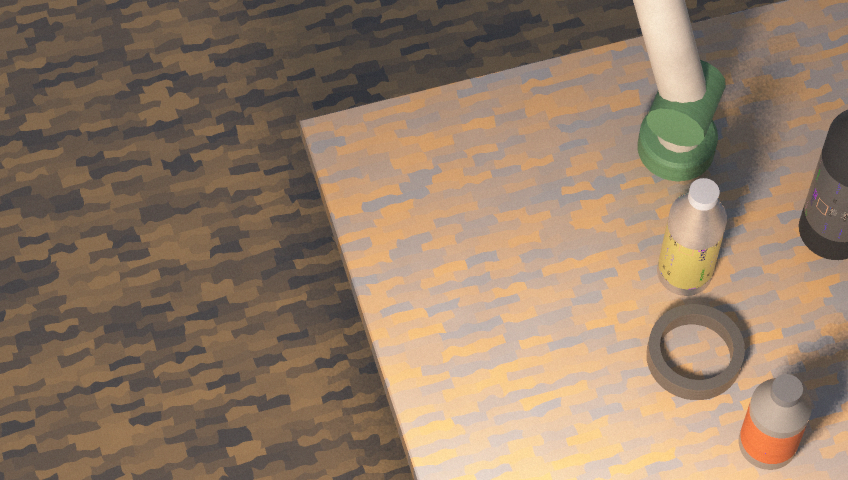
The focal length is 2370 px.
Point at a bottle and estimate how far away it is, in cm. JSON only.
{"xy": [775, 422], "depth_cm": 232.5}
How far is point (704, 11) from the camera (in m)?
3.45
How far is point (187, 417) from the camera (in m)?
3.12
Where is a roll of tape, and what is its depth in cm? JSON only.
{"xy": [705, 320], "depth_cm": 247.4}
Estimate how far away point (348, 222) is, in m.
2.54
